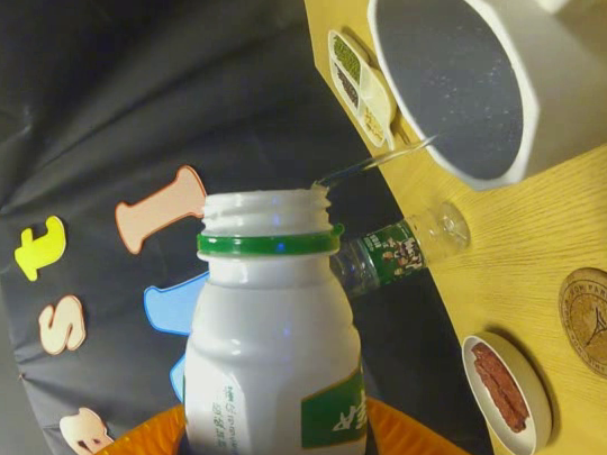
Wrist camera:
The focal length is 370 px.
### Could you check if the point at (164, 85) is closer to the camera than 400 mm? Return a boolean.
False

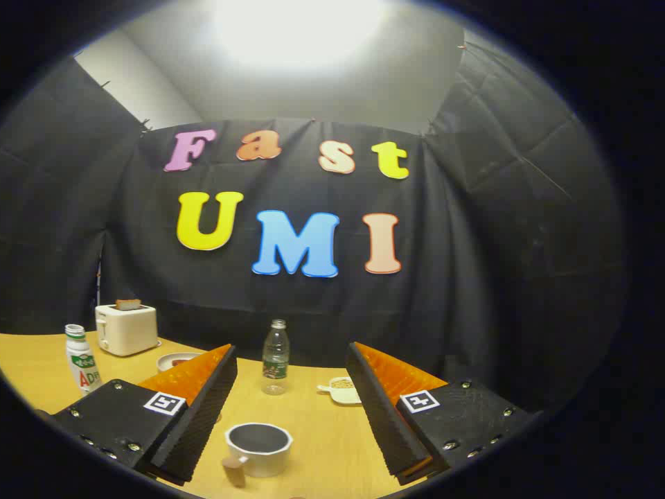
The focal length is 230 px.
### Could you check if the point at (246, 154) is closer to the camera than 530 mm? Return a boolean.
False

